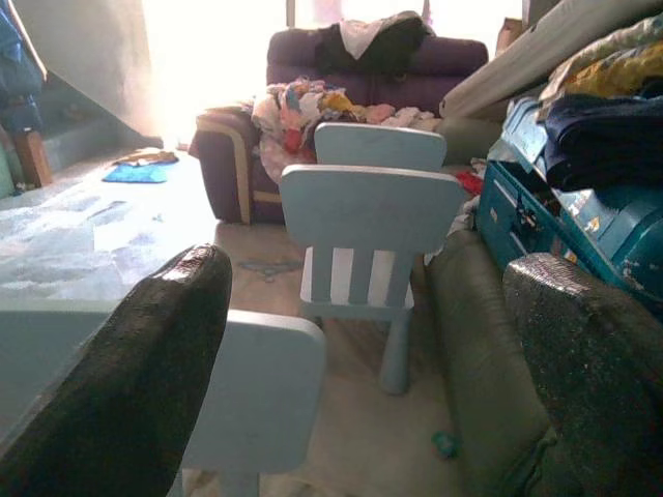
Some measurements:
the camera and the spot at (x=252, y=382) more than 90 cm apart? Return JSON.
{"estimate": false}

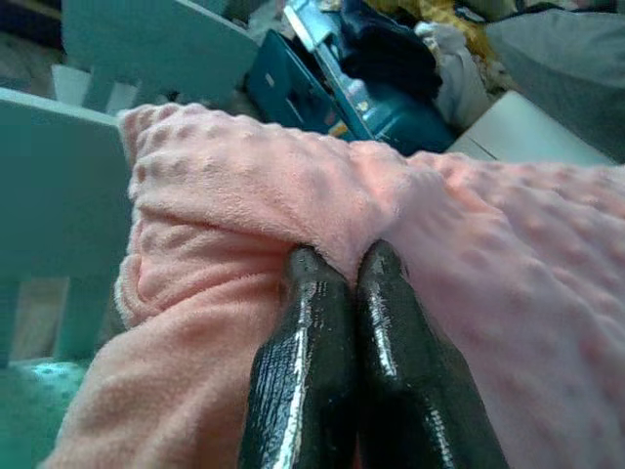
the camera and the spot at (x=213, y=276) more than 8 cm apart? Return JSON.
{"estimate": true}

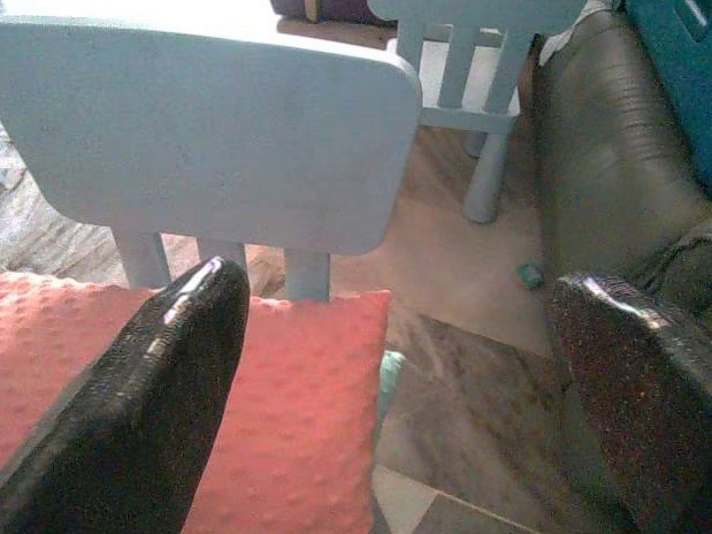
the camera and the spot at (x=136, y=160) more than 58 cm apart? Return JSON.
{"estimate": false}

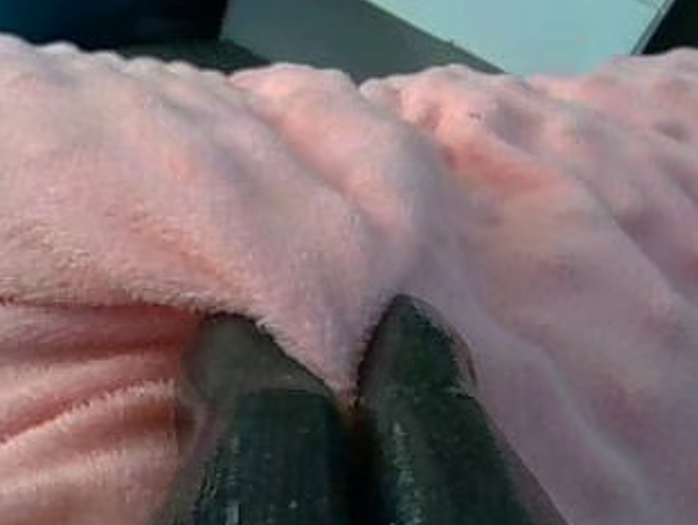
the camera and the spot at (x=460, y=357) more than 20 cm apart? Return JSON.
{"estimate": false}

